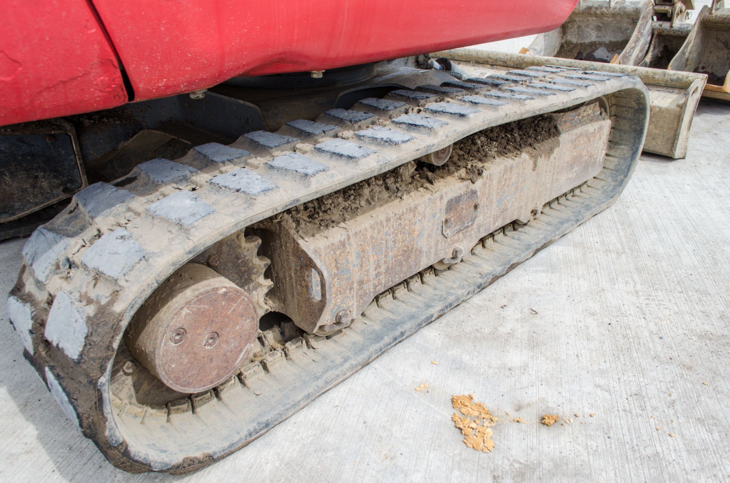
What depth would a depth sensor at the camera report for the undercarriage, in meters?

Close to 1.81 m.

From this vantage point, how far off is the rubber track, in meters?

Roughly 1.57 m.

